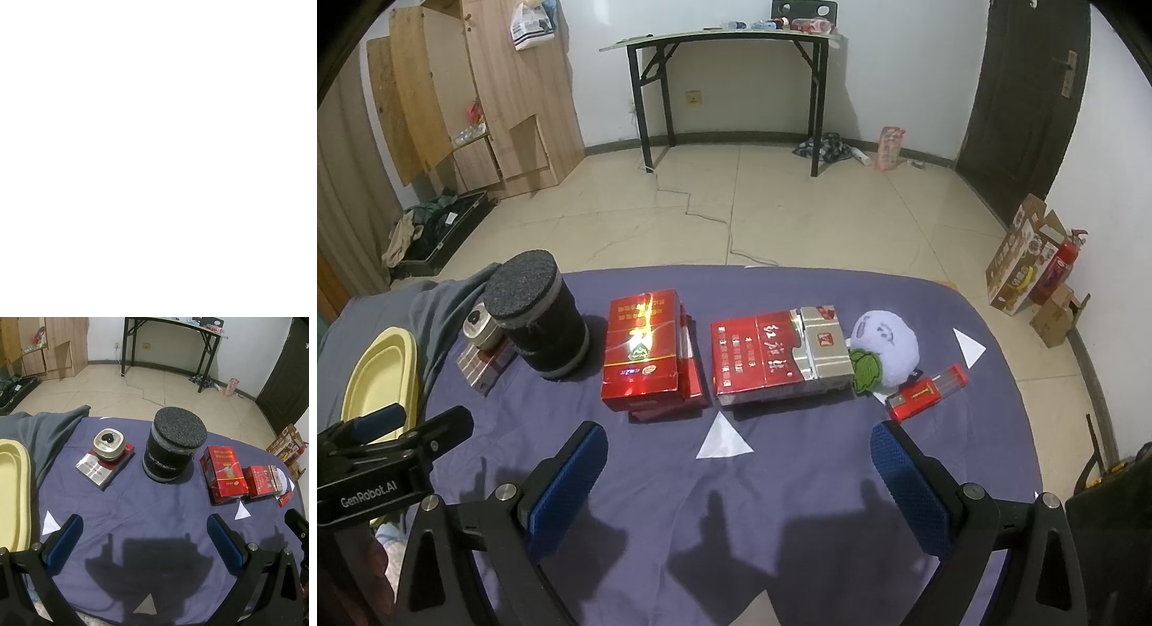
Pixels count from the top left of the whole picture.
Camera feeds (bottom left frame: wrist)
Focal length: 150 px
From where the camera is, is the foam cylinder at (173,449) the more distant one compared to the small tin at (109,445)? Answer: no
From where the camera is, is the silver-and-red box at (104,466) the more distant one compared to the spot at pixel (207,377)? Answer: no
From where the camera is, is the spot at pixel (247,419) the more distant one compared to the spot at pixel (131,520)? Answer: yes
From where the camera is, is the spot at pixel (93,434) the more distant one compared to the spot at pixel (168,427)? Answer: yes
